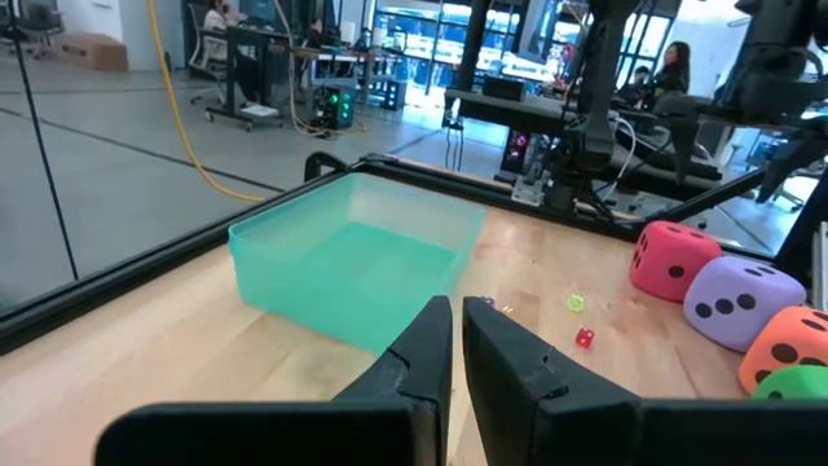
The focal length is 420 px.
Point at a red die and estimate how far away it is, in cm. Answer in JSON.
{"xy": [677, 250], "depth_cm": 50.0}
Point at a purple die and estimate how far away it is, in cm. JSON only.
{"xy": [740, 291], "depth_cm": 42.4}
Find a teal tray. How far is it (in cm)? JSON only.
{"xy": [349, 254], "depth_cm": 49.3}
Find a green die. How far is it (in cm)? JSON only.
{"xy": [797, 381], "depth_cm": 28.1}
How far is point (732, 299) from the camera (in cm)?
43.1
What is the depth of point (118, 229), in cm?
217.0
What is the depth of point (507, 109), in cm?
113.1
